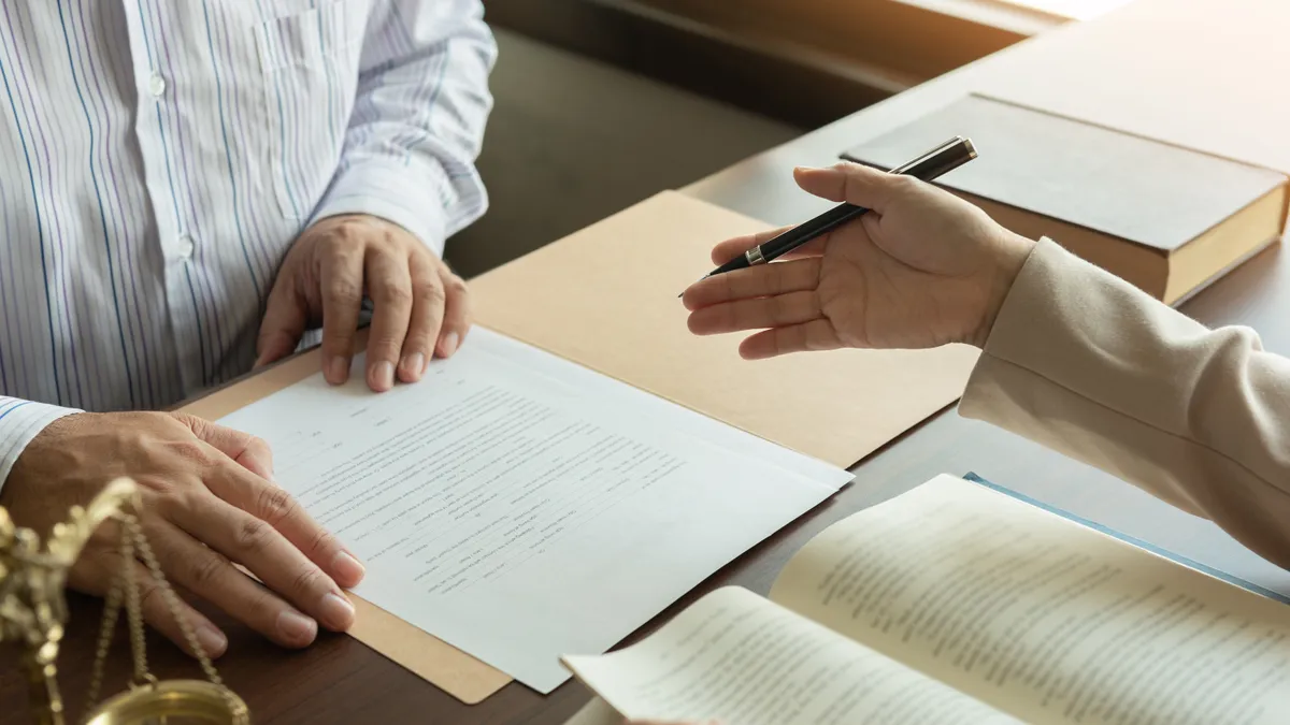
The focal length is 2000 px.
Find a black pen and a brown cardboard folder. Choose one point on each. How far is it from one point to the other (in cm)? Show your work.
Black pen: pixel (850, 211), depth ≈ 90.0 cm
Brown cardboard folder: pixel (662, 360), depth ≈ 98.0 cm
Difference in the image plane ≈ 10.8 cm
Depth difference = 98.0 - 90.0 = 8.0 cm
Straight-line distance = sqrt(difference in the image plane^2 + depth difference^2) = sqrt(10.8^2 + 8.0^2) = 13.4 cm
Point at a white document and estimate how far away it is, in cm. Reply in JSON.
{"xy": [529, 498], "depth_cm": 86.1}
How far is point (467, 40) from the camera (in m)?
1.297
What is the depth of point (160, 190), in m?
1.057
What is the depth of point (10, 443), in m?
0.853
